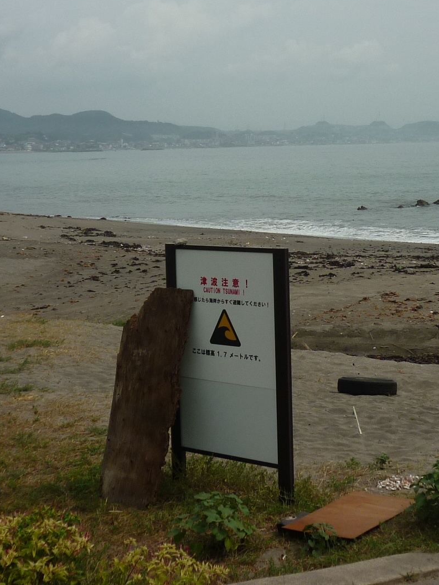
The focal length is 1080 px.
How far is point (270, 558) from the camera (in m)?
6.35
